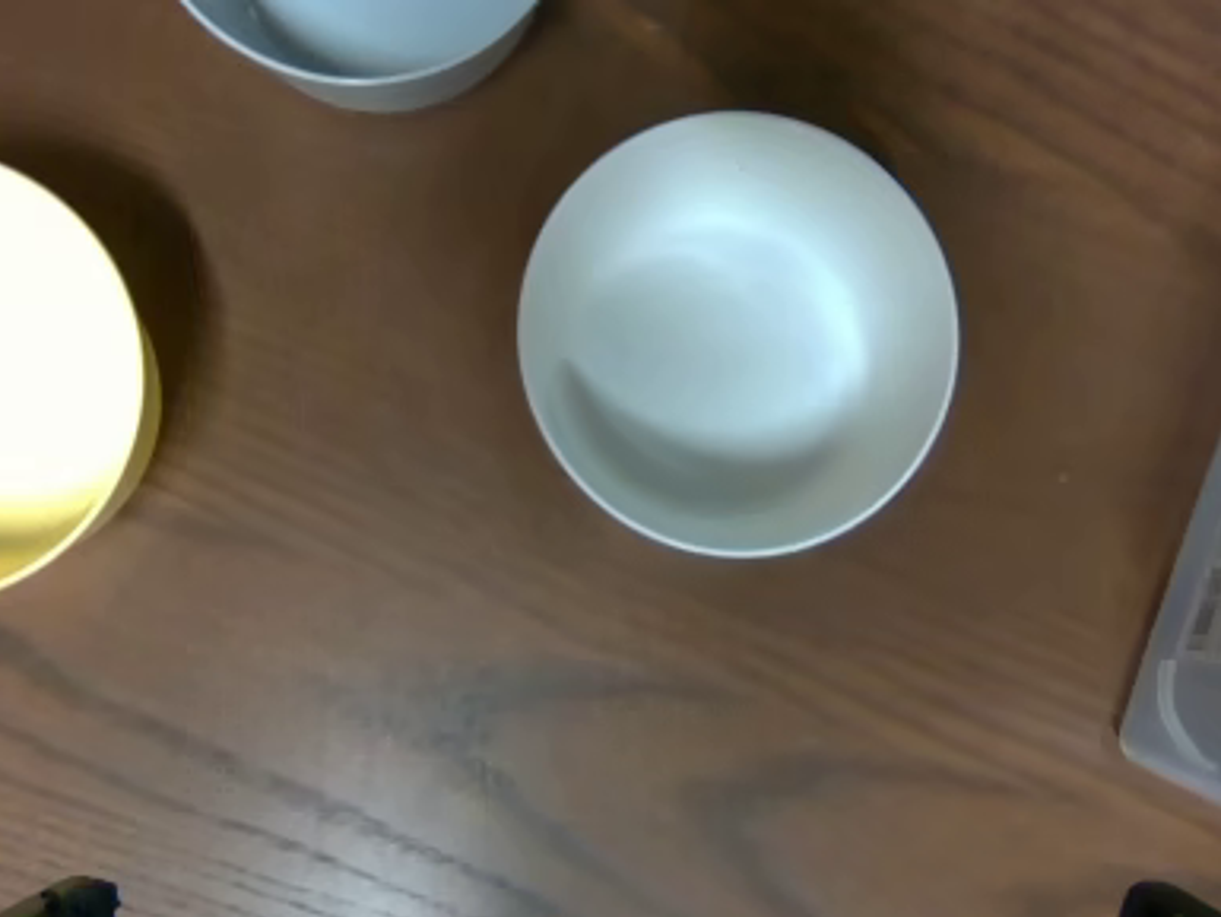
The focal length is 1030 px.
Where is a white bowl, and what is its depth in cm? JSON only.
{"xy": [737, 328], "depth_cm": 32.0}
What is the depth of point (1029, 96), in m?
0.328
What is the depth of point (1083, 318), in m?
0.329
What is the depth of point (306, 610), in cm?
31.5
